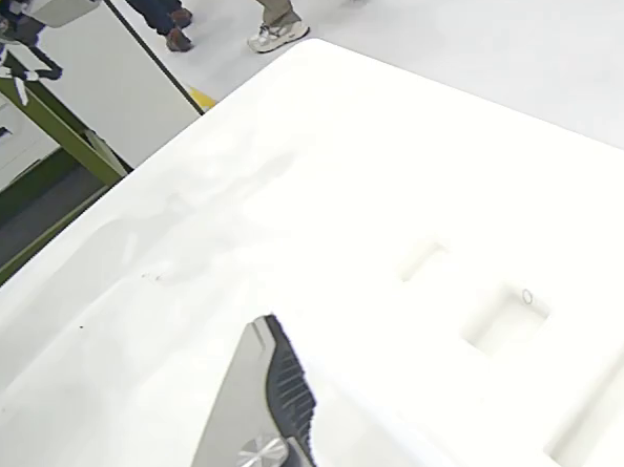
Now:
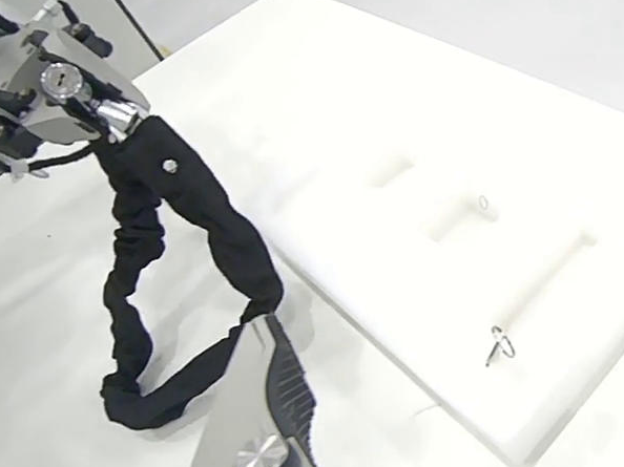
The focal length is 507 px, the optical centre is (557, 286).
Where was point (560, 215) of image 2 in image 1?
[617, 308]
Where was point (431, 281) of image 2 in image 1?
[479, 395]
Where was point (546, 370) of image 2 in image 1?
out of view
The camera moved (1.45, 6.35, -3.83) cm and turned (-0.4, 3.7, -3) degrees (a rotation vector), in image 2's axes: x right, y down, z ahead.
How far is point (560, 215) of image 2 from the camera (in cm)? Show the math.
Same point in image 1: (617, 308)
Lens distortion: small
Without the rotation = (617, 308) rotated by (0.4, -3.7, 3) degrees = (583, 307)
Disparity in y = 307 - 215 = 92 px
Pixels from centre = 307 - 286 = 21 px
Depth = (focal length · move down - pixels from centre · move ahead) / disparity = (507 · 6.35 - 21 · (-3.83)) / 92 = (3219.45 - (-80.43)) / 92 = 3299.88 / 92 = 35.9 cm
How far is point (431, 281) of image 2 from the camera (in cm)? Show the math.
Same point in image 1: (479, 395)
Lens distortion: small
Without the rotation = (479, 395) rotated by (0.4, -3.7, 3) degrees = (440, 388)
Disparity in y = 388 - 281 = 107 px
Pixels from centre = 388 - 286 = 102 px
Depth = (focal length · move down - pixels from centre · move ahead) / disparity = (507 · 6.35 - 102 · (-3.83)) / 107 = (3219.45 - (-390.66)) / 107 = 3610.11 / 107 = 33.7 cm
